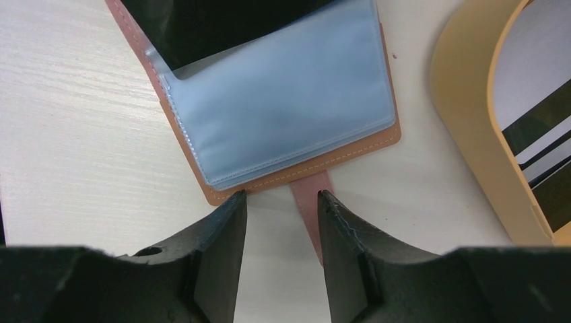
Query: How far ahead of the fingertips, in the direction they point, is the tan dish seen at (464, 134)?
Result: 13 millimeters or so.
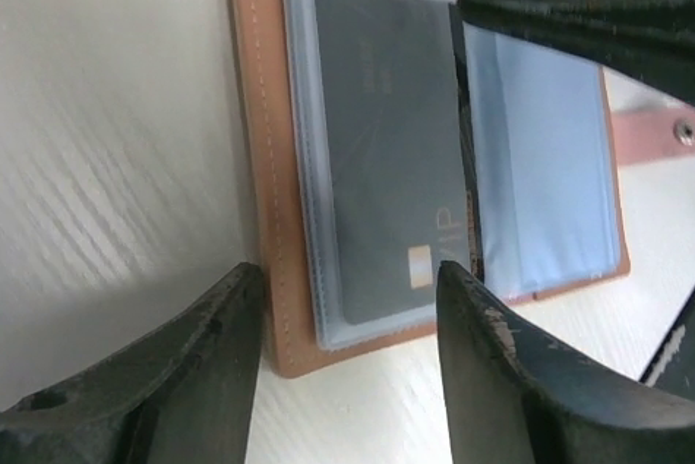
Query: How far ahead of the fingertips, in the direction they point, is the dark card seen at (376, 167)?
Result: 32 millimeters or so.
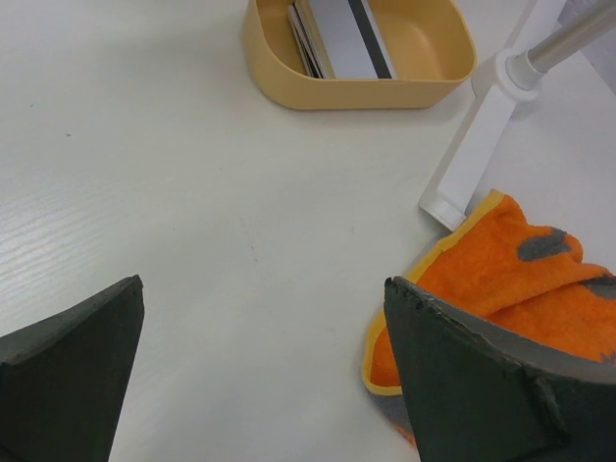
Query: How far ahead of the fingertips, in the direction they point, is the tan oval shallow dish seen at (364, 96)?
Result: 205 millimeters or so.
